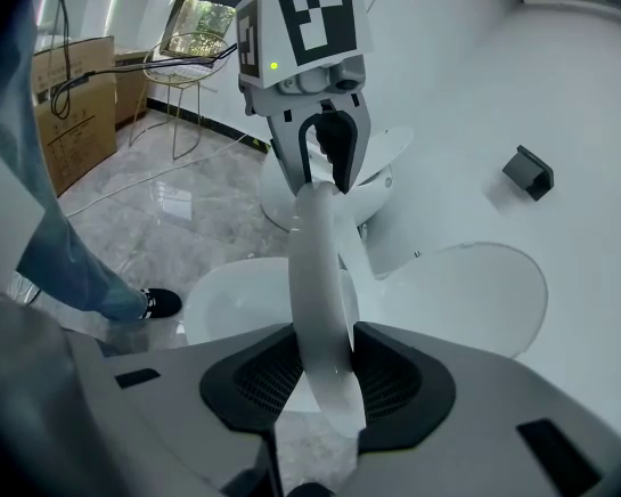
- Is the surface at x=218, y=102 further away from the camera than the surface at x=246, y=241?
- yep
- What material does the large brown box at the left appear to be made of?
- Cardboard
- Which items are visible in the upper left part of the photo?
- Brown boxes, a wire-framed chair, cables and a window
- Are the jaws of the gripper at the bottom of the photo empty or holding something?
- Holding something
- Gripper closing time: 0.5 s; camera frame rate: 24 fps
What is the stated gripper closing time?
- The stated gripper closing time is 0.5 s.
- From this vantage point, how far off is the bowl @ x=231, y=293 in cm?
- About 35.7 cm from the camera.
